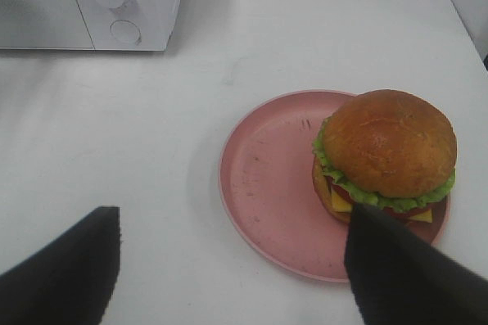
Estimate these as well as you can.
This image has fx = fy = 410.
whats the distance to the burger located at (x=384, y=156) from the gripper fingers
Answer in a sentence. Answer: The distance separating the burger located at (x=384, y=156) from the fingertips is 22.1 centimeters.
